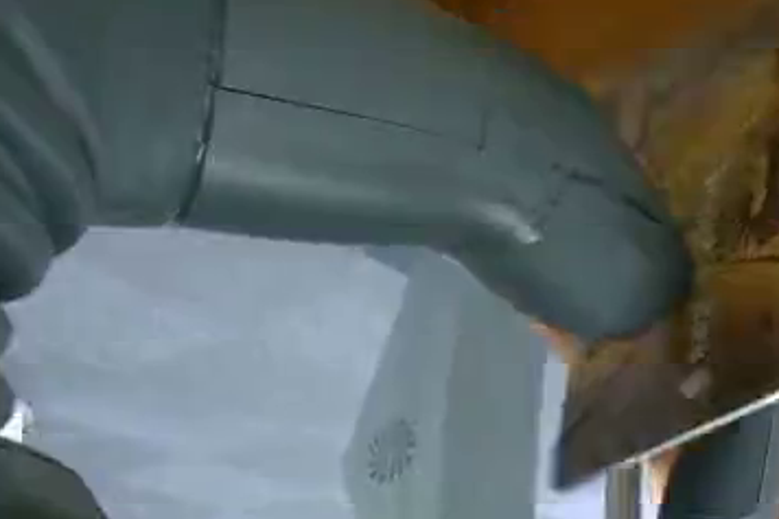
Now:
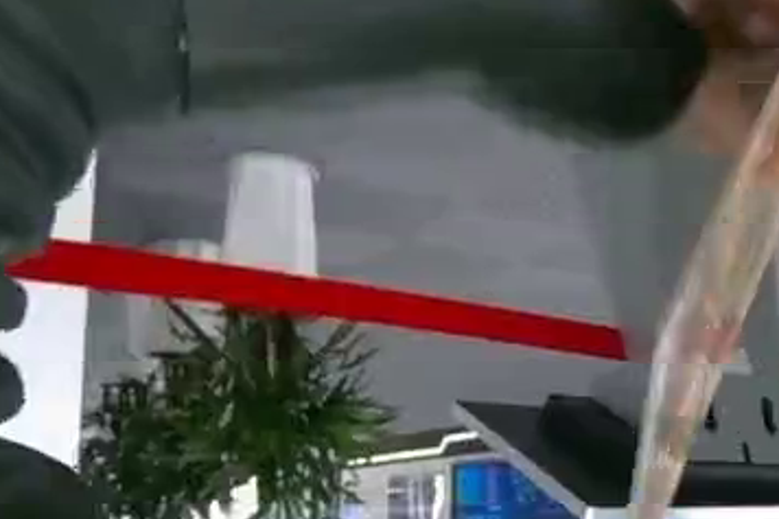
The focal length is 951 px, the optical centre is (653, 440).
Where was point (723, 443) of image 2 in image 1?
out of view
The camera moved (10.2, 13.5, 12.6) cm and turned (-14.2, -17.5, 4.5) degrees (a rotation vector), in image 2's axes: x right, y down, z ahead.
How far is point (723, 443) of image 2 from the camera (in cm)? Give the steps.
Same point in image 1: out of view, so can't triangulate
Estimated depth ~ 110.6 cm
